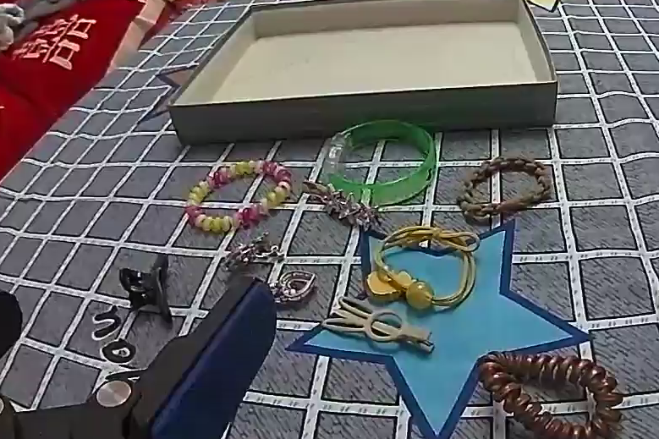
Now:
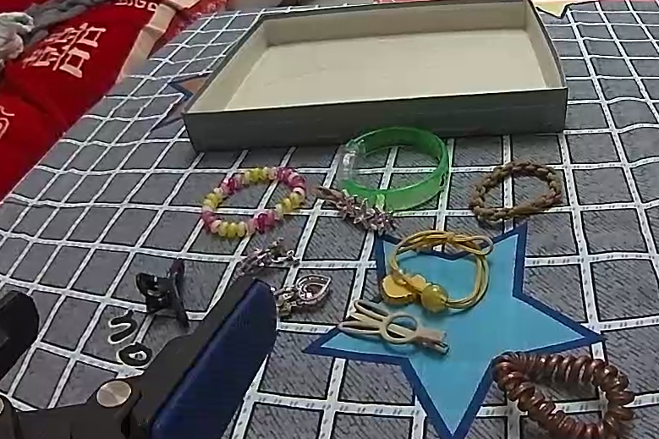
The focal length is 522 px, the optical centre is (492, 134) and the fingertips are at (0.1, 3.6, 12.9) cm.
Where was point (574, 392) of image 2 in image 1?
[561, 393]
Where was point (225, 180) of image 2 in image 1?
[210, 174]
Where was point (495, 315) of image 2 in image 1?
[481, 313]
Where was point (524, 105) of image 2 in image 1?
[514, 99]
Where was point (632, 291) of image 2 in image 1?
[621, 289]
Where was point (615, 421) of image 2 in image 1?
[603, 423]
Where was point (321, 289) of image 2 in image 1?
[305, 285]
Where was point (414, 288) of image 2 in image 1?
[399, 284]
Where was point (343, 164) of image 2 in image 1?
[329, 158]
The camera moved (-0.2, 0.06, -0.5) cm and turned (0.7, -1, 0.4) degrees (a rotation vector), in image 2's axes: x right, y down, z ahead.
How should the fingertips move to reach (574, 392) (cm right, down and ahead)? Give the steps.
In image 1: (561, 393)
Lens distortion: too large to triangulate
Depth by eye: about 20.3 cm
Right of the camera: about 3.5 cm
Down from the camera: about 11.1 cm
From the fingertips = (right, down, depth) - fingertips = (3.5, 11.1, 20.3) - (0.1, 3.6, 12.9) = (3.4, 7.5, 7.4) cm
Between the fingers? no
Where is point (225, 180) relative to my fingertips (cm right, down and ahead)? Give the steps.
In image 1: (210, 174)
Lens distortion: too large to triangulate
Depth by eye: about 32.4 cm
Right of the camera: about -18.3 cm
Down from the camera: about 3.2 cm
From the fingertips = (right, down, depth) - fingertips = (-18.3, 3.2, 32.4) - (0.1, 3.6, 12.9) = (-18.4, -0.4, 19.5) cm
Between the fingers? no
